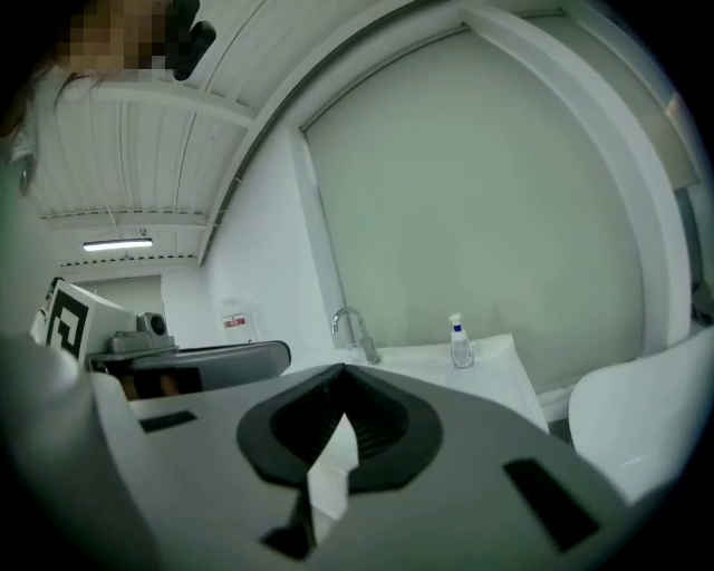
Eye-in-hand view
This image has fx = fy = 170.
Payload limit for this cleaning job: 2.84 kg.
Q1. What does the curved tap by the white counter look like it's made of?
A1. It seems to be made of shiny, silvery metal.

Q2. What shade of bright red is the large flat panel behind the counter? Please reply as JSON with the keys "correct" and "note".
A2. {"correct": false, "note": "The large panel is not bright red; it is a pale greyish green."}

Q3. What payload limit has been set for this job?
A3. 2.84 kg

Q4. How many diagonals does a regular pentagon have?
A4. A regular pentagon has five diagonals.

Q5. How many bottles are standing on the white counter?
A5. There is one bottle on the counter.

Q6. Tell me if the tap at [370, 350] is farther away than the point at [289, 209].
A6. no

